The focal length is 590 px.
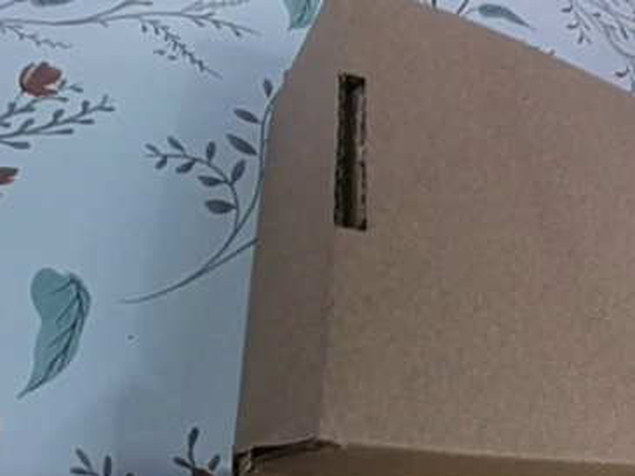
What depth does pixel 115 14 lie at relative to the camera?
15.5 centimetres

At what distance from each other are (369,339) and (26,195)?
0.289ft

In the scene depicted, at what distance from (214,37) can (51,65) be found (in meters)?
0.05

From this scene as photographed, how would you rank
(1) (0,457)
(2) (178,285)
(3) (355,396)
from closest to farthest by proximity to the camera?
(3) (355,396) < (1) (0,457) < (2) (178,285)

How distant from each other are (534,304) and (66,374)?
90 mm

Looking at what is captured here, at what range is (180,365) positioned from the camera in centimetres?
12.0

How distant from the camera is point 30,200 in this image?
0.405 ft

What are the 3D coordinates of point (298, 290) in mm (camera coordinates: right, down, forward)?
(-3, 9, 96)

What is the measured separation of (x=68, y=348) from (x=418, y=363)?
73 millimetres

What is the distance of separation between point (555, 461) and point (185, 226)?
9.3 cm

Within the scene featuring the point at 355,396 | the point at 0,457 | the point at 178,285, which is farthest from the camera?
the point at 178,285

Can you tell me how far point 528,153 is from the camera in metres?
0.11

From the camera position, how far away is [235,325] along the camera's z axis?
12.8 centimetres

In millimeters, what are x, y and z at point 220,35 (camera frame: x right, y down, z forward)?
(-27, -59, 164)

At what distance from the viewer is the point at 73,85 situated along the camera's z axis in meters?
0.14

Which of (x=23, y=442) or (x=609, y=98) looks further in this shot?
(x=609, y=98)

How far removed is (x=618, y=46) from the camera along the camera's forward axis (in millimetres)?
250

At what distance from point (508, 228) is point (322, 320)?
3.8 cm

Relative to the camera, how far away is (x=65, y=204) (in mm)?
126

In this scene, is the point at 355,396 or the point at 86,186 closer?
the point at 355,396

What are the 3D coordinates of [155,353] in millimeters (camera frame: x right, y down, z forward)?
(-34, 24, 119)

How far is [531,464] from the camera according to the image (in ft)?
0.28
